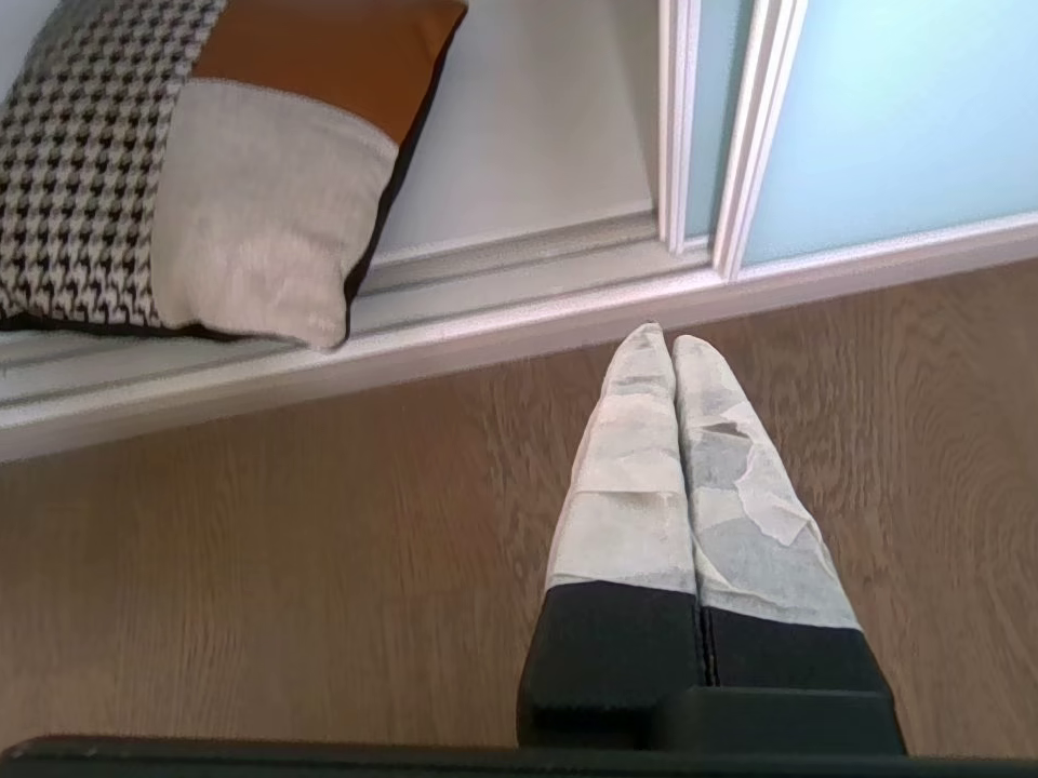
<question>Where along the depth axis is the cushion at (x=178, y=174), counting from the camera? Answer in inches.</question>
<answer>23.0 inches</answer>
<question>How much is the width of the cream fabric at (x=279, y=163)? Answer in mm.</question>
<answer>182 millimeters</answer>
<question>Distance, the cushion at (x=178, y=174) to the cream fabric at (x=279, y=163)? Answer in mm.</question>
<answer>87 millimeters</answer>
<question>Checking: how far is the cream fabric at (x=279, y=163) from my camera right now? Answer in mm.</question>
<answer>583 millimeters</answer>
